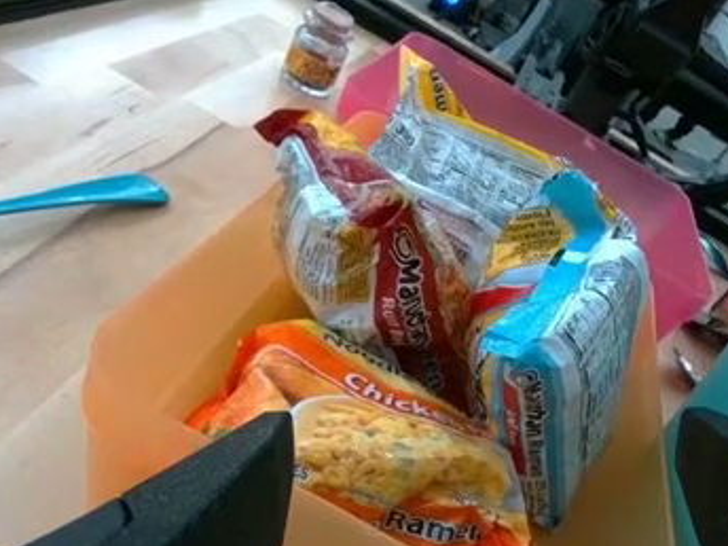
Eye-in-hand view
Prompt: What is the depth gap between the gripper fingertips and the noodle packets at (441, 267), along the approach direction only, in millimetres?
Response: 148 millimetres

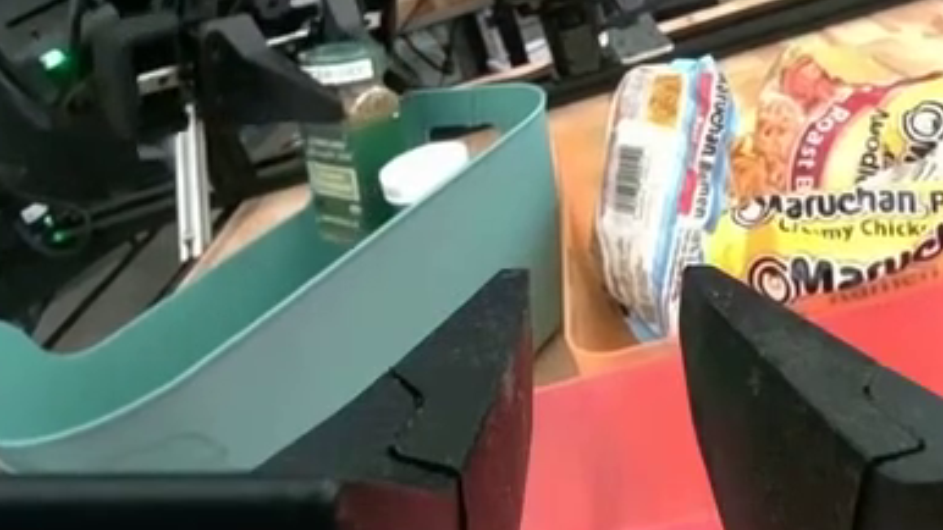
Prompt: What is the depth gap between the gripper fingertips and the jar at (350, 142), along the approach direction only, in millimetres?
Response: 308 millimetres

